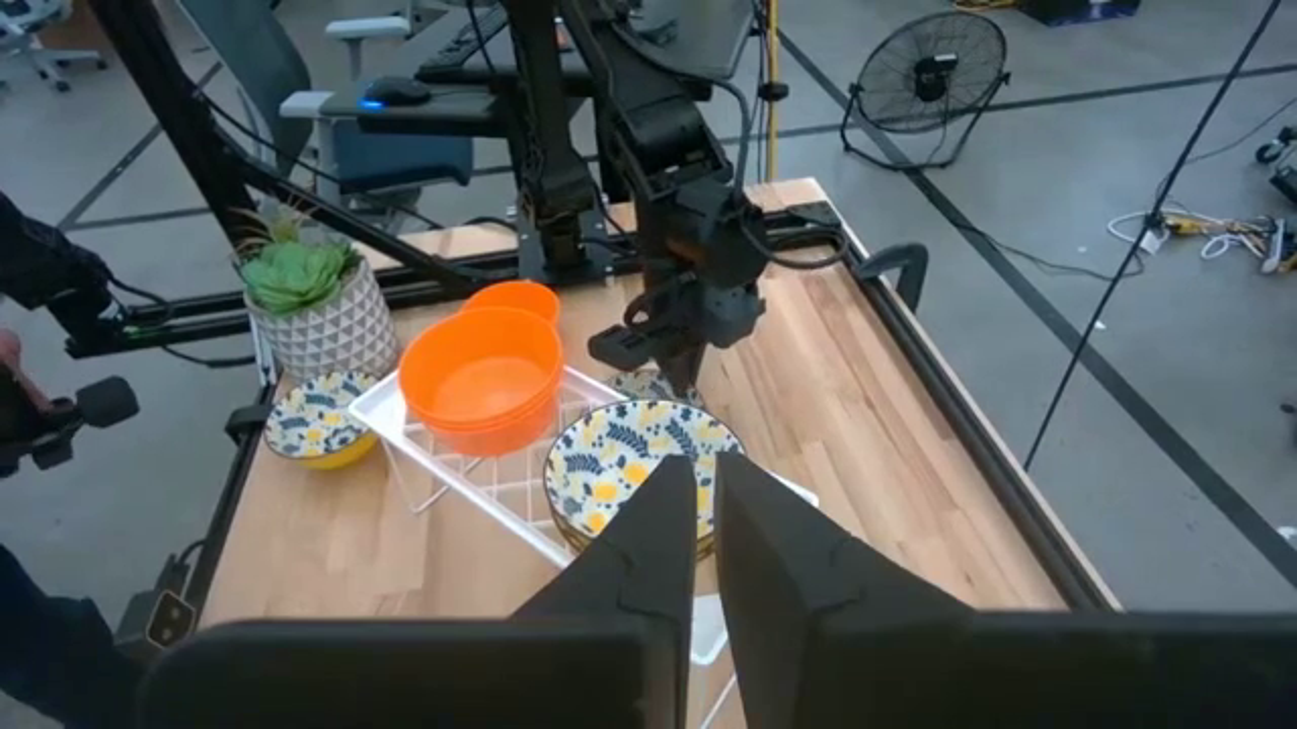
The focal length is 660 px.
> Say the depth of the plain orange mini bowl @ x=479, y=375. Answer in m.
I'd estimate 0.524 m.
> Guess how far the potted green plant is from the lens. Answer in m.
Estimated at 0.673 m.
